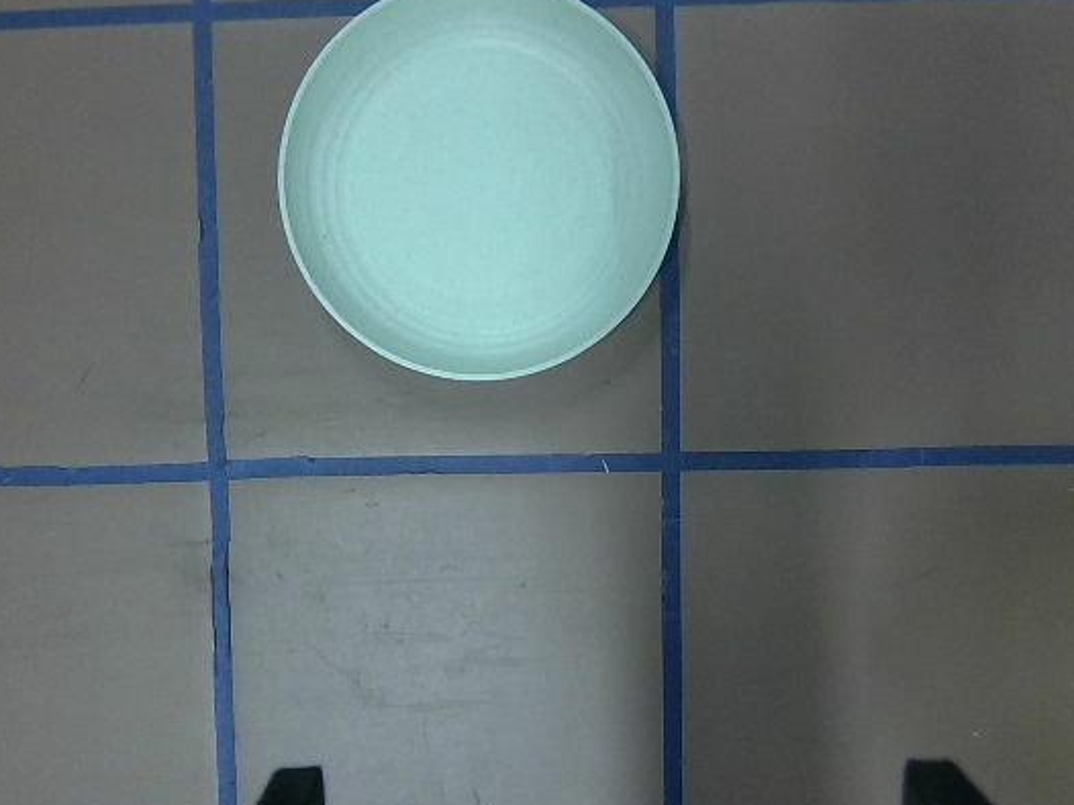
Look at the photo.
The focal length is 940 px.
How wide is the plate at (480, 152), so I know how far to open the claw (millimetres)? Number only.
198
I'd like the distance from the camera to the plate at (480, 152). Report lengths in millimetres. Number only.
490
